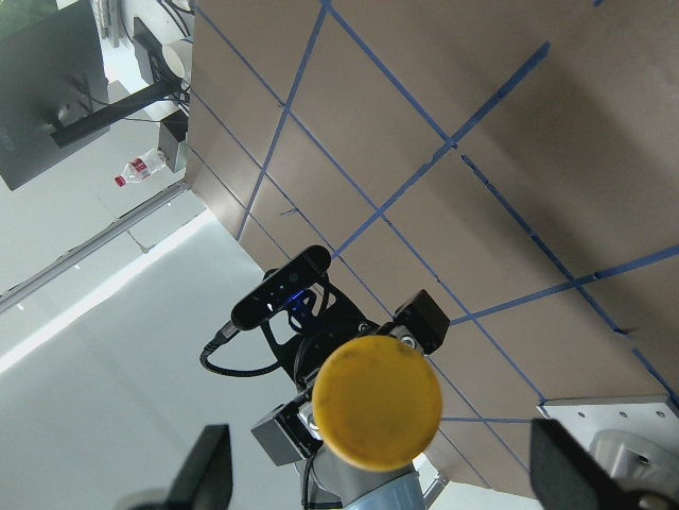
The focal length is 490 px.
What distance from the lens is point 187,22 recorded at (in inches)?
42.77

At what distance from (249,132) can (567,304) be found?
26.35 inches

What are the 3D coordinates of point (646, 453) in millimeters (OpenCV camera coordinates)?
(433, 281, 696)

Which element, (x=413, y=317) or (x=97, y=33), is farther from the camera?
(x=97, y=33)

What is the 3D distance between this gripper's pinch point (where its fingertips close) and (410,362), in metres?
0.042

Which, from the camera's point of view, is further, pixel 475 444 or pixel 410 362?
pixel 475 444

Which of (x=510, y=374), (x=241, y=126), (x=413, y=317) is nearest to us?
(x=413, y=317)

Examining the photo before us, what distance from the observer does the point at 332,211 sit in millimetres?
963

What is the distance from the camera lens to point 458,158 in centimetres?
63.9

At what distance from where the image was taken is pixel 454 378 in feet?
3.421

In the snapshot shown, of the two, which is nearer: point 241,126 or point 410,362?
point 410,362

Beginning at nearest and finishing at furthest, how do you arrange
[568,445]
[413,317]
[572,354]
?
[568,445] → [413,317] → [572,354]

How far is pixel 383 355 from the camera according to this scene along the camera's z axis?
197 mm

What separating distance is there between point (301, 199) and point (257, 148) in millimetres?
139

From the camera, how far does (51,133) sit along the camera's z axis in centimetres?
123.9

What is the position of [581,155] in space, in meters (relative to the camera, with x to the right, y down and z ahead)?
(0.249, -0.103, 0.512)

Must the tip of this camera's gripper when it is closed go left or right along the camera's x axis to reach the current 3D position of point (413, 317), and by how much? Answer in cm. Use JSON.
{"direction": "right", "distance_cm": 2.9}

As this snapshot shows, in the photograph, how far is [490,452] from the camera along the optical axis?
115.0 centimetres

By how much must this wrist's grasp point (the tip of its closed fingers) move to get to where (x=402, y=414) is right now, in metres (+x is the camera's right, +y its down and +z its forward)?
(0.012, 0.004, 0.029)

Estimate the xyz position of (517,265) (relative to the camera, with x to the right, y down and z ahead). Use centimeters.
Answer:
(24.4, 1.4, 68.7)

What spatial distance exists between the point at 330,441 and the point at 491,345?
0.734 meters

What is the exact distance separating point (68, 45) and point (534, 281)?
1.074 metres

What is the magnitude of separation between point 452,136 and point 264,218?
691mm

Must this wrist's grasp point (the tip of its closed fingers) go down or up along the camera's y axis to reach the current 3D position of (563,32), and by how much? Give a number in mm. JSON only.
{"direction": "up", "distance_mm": 260}

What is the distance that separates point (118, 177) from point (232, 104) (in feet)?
2.510

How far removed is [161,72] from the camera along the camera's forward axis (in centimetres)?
128.3

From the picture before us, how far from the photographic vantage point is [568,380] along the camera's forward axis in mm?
770
